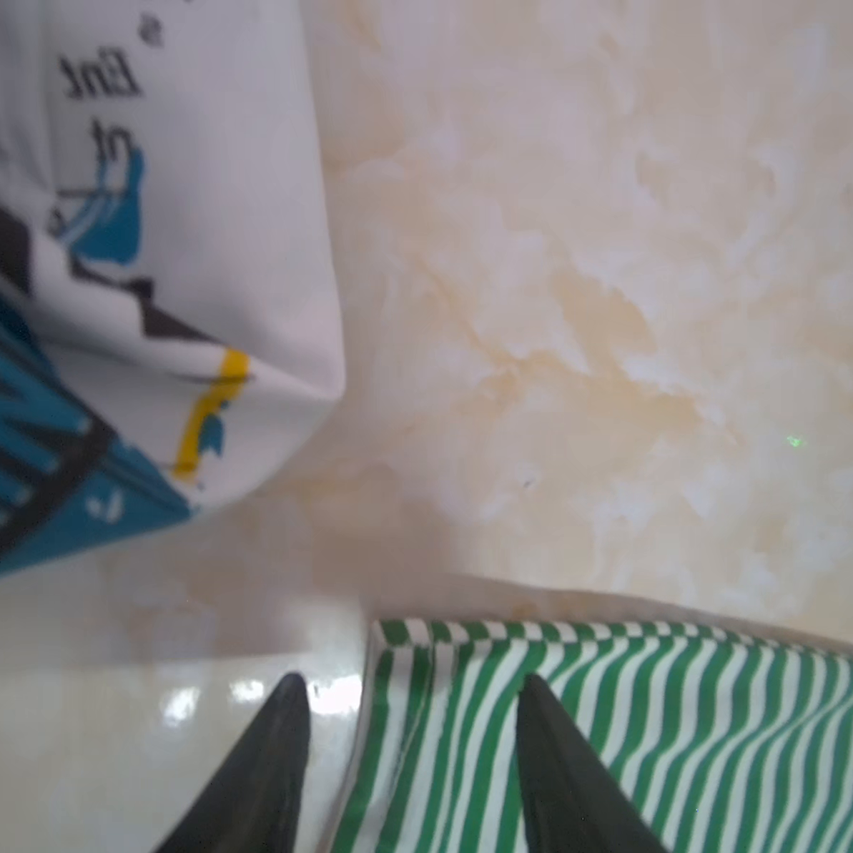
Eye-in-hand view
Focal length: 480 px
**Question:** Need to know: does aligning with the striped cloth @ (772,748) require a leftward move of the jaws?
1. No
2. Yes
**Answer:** 1.

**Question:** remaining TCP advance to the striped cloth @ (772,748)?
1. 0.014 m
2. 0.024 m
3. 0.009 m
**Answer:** 2.

